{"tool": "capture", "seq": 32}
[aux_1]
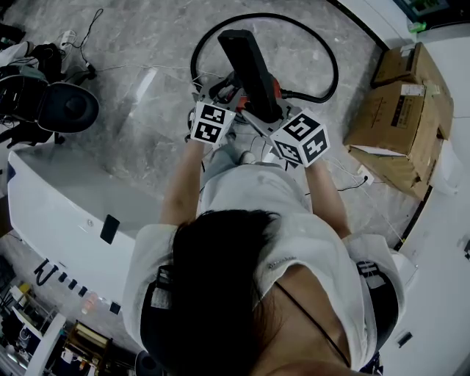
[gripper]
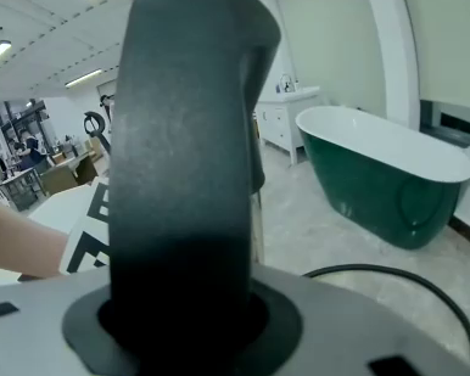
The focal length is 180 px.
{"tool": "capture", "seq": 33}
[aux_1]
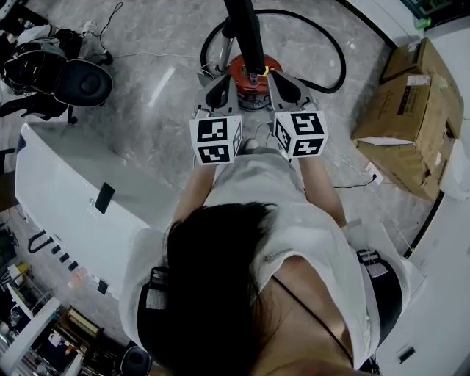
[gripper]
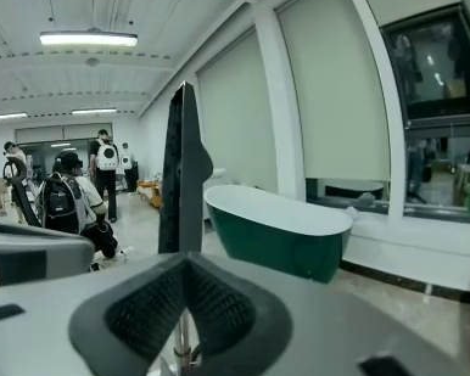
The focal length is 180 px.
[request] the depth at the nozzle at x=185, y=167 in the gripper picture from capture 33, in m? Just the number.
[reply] 0.17
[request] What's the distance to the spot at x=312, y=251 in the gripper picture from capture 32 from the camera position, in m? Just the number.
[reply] 1.15
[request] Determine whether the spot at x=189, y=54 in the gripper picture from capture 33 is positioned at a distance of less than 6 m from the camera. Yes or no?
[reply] yes
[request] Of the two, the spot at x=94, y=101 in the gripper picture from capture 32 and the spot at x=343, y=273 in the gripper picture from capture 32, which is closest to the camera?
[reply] spot at x=343, y=273 in the gripper picture from capture 32
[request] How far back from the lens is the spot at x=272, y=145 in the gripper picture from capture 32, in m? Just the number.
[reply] 2.79
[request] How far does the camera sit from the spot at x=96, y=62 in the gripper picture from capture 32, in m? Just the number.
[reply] 3.04
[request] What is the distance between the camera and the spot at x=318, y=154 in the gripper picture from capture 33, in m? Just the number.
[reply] 1.68
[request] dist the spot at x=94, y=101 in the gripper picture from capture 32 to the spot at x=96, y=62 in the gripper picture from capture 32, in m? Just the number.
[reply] 1.62
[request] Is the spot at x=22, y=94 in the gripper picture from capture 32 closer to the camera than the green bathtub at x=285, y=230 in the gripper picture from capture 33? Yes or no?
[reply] no
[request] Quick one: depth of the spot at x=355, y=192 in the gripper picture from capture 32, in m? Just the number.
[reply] 1.11
